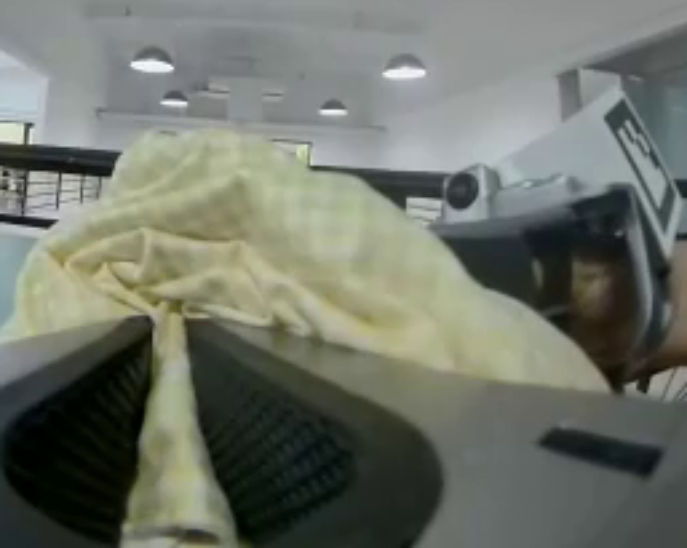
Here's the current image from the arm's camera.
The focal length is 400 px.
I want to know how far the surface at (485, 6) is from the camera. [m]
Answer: About 5.005m.
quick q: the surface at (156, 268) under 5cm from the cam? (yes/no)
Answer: No
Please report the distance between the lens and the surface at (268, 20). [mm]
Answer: 4871mm from the camera.
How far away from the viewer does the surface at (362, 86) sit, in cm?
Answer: Looks like 622.3cm.
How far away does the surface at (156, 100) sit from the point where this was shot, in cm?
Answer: 517.9cm, roughly.
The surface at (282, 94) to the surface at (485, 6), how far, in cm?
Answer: It's about 317.8cm.
